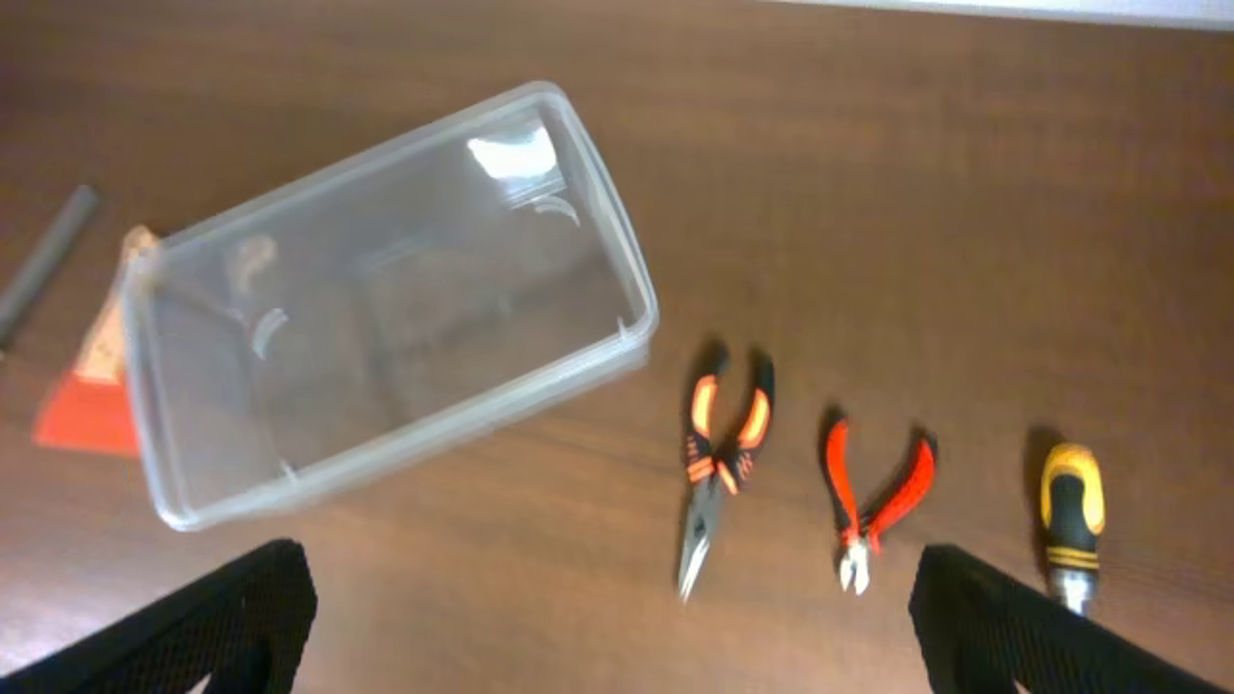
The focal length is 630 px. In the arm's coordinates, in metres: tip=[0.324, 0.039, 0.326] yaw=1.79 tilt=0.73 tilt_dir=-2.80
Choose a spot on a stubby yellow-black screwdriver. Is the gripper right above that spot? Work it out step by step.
Stubby yellow-black screwdriver: at (1073, 502)
Spot straight below the gripper: (668, 547)
Gap right in the image ≈ 0.242 m
Gap up in the image ≈ 0.026 m
Image right, in the arm's axes = (cos(yaw), sin(yaw)) = (cos(1.79), sin(1.79)) = (-0.217, 0.976)
Image up, in the arm's axes = (-sin(yaw), cos(yaw)) = (-0.976, -0.217)
Move = gap right × image right + gap up × image up = 0.242 × (-0.217, 0.976) + 0.026 × (-0.976, -0.217) = (-0.078, 0.231) m
Target = tip + move = (0.324, 0.039) + (-0.078, 0.231) = (0.246, 0.270) m
Length of the move = √((-0.078)² + 0.231²) = 0.244 m
Lined up (within 0.02 m)? 0.244 ≥ 0.02, so no
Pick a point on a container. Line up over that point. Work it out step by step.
Container: at (409, 297)
Spot straight below the gripper: (668, 547)
Gap right in the image ≈ -0.198 m
Gap up in the image ≈ 0.184 m
Image right, in the arm's axes = (cos(yaw), sin(yaw)) = (cos(1.79), sin(1.79)) = (-0.217, 0.976)
Image up, in the arm's axes = (-sin(yaw), cos(yaw)) = (-0.976, -0.217)
Move = gap right × image right + gap up × image up = -0.198 × (-0.217, 0.976) + 0.184 × (-0.976, -0.217) = (-0.137, -0.233) m
Target = tip + move = (0.324, 0.039) + (-0.137, -0.233) = (0.187, -0.194) m
Length of the move = √((-0.137)² + (-0.233)²) = 0.270 m
Lined up to begin with (within 0.02 m)? 0.270 ≥ 0.02, so no
